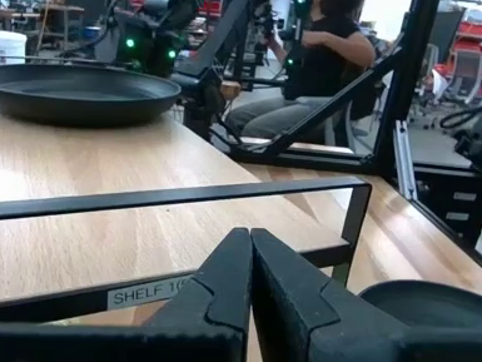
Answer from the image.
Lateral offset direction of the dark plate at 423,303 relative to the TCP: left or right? I'm going with right.
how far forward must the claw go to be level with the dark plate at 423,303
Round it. 9 inches or so.
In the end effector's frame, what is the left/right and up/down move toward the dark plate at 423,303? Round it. Move the gripper 8 inches to the right and 8 inches down.
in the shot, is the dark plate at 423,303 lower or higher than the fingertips The dark plate at 423,303 is lower in the shot.
